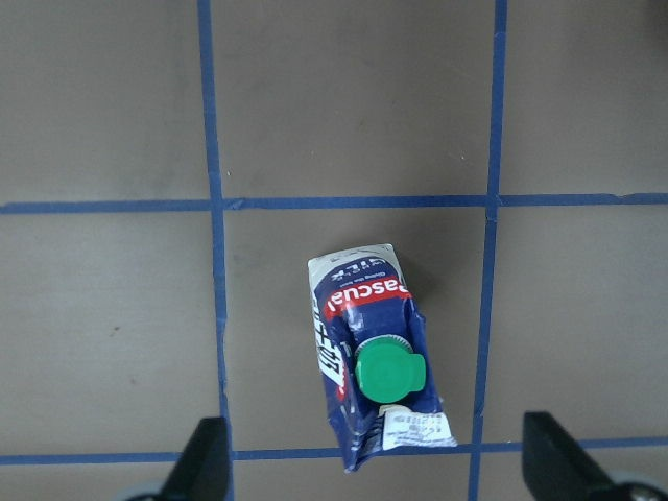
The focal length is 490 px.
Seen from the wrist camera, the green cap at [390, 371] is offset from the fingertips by 1.4 cm to the right.
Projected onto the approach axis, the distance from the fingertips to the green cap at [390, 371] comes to 7.8 cm.
